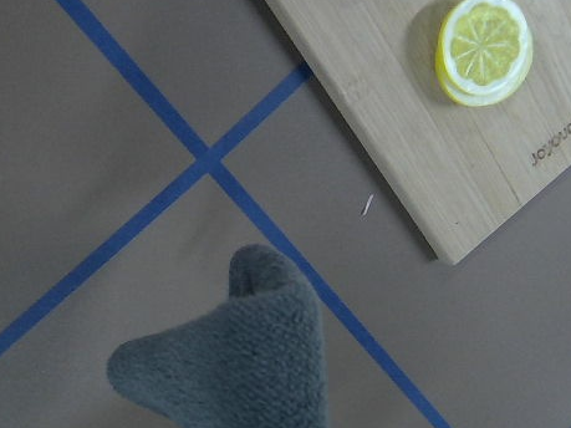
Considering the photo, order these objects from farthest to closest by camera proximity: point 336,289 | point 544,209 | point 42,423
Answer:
point 544,209
point 336,289
point 42,423

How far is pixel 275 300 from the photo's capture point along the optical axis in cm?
14.3

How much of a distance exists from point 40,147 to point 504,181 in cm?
29.4

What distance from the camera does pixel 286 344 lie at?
13.8 centimetres

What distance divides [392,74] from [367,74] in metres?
0.016

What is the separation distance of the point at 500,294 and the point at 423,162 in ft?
0.443

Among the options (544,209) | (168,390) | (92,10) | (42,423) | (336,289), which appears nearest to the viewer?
(168,390)

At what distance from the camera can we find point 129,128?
1.052ft

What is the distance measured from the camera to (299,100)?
0.352 m

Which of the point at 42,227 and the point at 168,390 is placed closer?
the point at 168,390

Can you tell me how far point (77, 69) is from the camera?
0.304 m

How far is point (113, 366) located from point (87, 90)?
0.190m

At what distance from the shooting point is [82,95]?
1.011 ft

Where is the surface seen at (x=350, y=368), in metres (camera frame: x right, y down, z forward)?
(0.046, 0.110, 0.411)

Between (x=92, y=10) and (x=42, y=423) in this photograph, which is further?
(x=42, y=423)

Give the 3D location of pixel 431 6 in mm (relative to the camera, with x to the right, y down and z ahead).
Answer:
(85, -122, 349)

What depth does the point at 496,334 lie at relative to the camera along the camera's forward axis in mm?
449

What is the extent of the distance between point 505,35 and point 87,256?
0.906 feet

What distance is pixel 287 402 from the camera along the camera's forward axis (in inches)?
5.18

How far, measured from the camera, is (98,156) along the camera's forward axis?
0.318 metres

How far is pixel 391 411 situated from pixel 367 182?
0.177 meters

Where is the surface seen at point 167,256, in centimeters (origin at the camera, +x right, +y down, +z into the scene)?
(-7.2, 2.6, 34.6)

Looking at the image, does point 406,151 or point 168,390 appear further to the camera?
point 406,151
